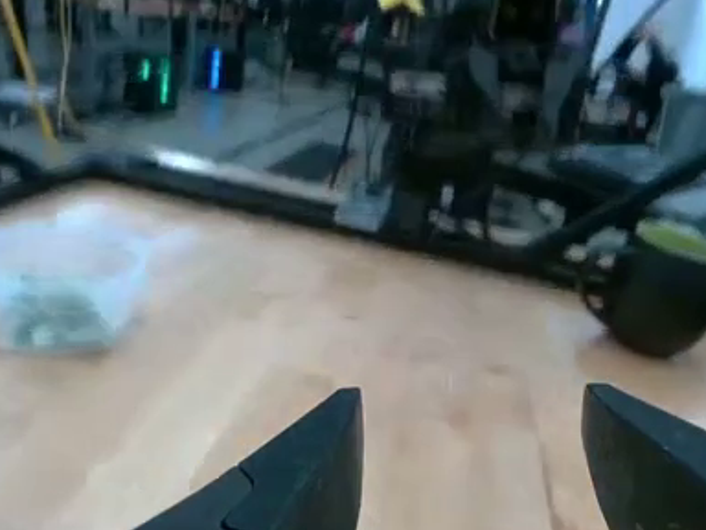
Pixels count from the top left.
Query: To grab the cup seen at (52,291), do I steer left or right?
Result: Left.
Query: The cup seen at (52,291) — how far ahead of the fingertips along the approach axis in cm?
Result: Approx. 22.3 cm.
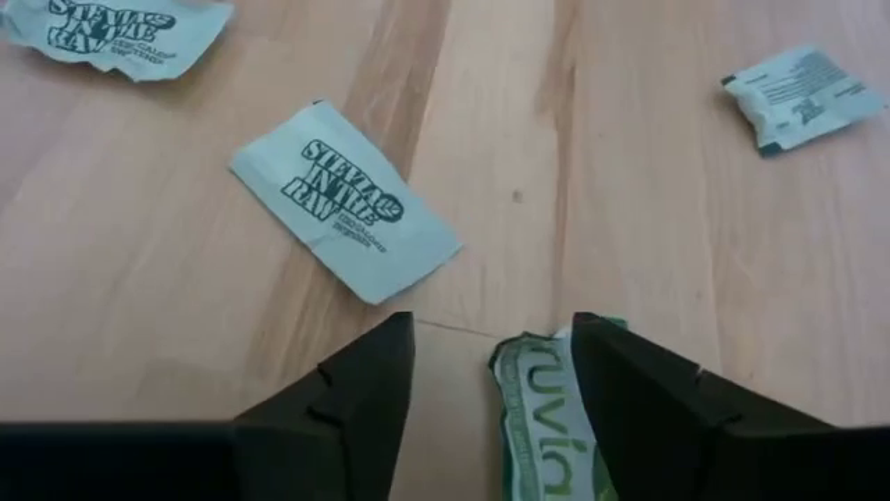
Query: To grab the Truvia sachet seen at (541,419), do I steer left or right?
Result: Right.
Query: The Stevia sachet seen at (344,219) — how far ahead of the fingertips along the approach axis in cm?
Result: Approx. 2.2 cm.
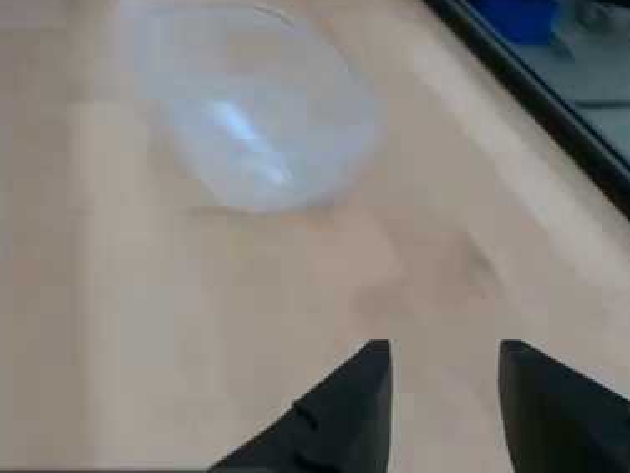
Query: To grab the oval tub seen at (259,102), do I steer left or right?
Result: Left.
Query: The oval tub seen at (259,102) — how far ahead of the fingertips along the approach axis in cm?
Result: Approx. 25.7 cm.
